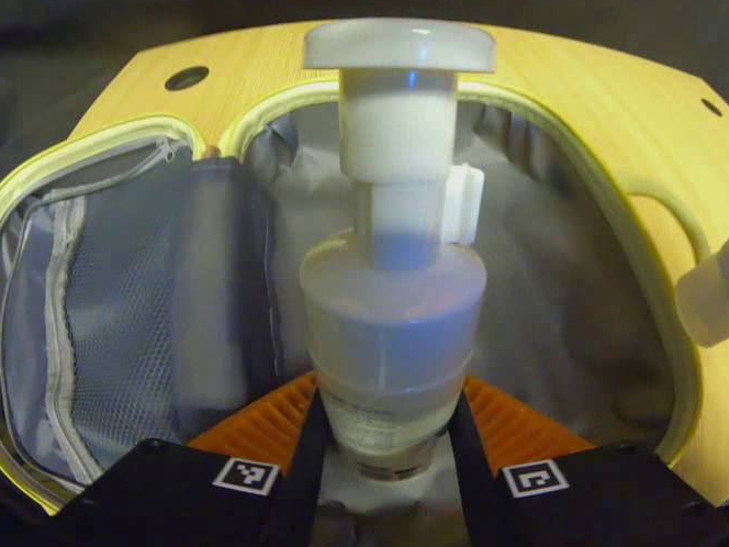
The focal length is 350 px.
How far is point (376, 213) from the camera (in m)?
0.076
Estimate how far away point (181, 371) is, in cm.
10.8
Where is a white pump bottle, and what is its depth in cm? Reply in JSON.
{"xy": [394, 274], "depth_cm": 8.2}
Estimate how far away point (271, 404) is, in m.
0.106
